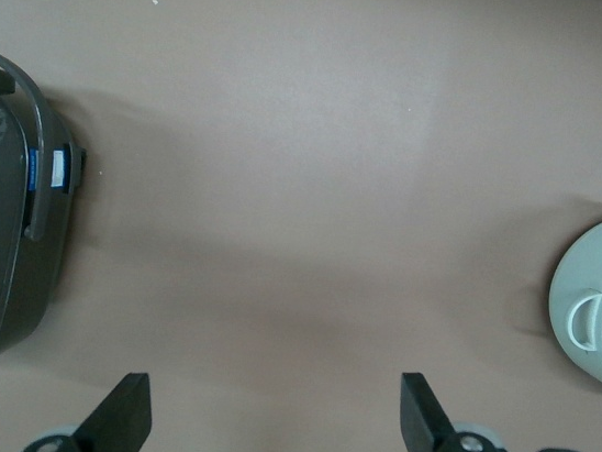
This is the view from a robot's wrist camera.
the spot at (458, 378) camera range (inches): 25
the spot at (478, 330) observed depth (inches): 25
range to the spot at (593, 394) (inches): 25
